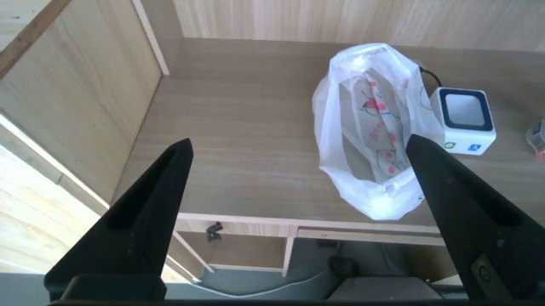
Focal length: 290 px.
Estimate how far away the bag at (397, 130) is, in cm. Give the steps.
True size ~ 21.8 cm
Edge pixels: (315, 138), (443, 126)
Size in the image = sqrt((443 - 315)**2 + (138 - 126)**2) = 129 px
Distance = focal length * true size / size in the image = 290 * 21.8 / 129 = 49.0 cm
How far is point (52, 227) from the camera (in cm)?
50.0
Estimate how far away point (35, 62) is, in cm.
30.5
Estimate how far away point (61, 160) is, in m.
0.349
